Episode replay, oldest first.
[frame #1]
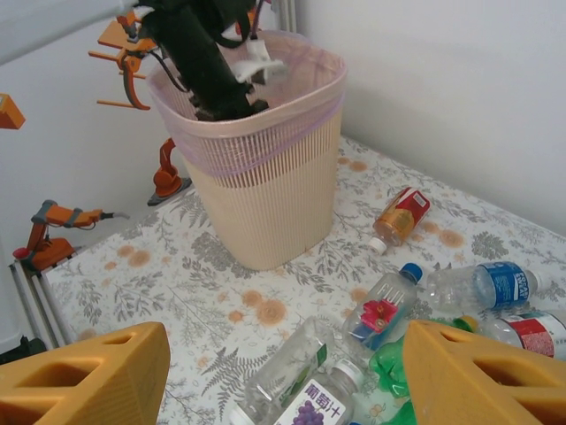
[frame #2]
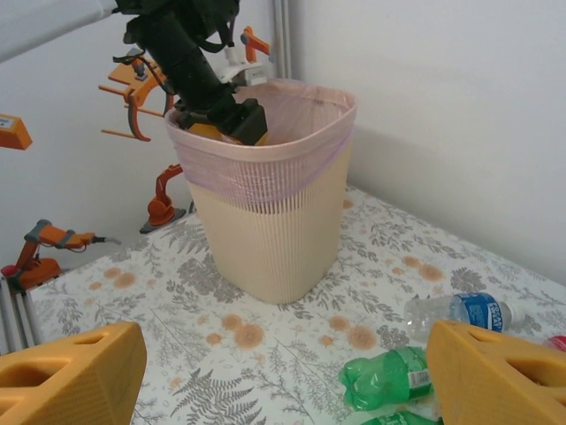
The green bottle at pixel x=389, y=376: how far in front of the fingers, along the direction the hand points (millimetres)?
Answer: Around 217 mm.
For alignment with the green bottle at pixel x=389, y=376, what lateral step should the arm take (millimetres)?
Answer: Right 127 mm.
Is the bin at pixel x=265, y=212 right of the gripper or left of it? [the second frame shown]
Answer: Left.
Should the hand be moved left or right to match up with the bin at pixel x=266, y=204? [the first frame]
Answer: Left.
